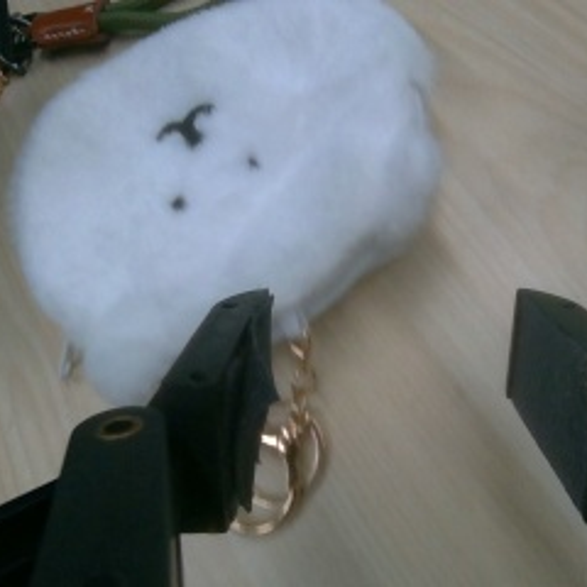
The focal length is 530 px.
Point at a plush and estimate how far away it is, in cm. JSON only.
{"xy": [218, 184], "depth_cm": 16.7}
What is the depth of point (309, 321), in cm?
15.4
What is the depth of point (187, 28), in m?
0.186
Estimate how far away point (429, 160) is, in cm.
14.5
